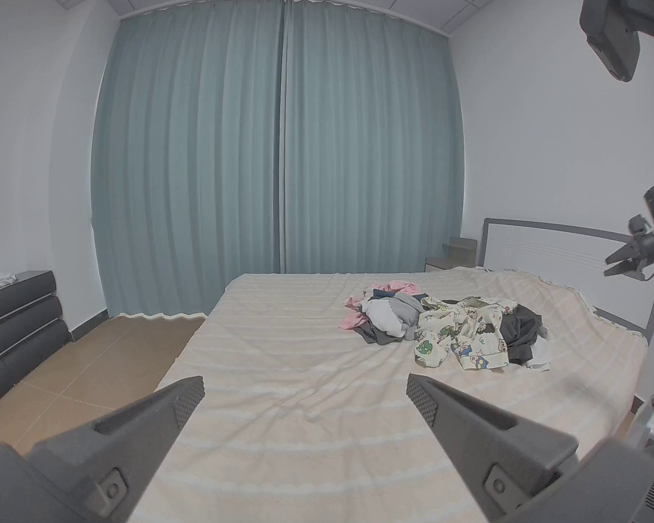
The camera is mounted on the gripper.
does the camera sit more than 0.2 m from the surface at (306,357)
Yes.
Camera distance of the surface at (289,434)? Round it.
I'd estimate 0.32 m.
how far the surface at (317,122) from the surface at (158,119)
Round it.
Close to 1.24 m.
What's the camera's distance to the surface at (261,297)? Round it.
That's 0.99 m.
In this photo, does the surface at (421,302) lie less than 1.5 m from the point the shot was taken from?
Yes.
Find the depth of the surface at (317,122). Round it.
Somewhere near 1.51 m.
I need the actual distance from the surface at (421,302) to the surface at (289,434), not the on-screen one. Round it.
Just about 0.61 m.
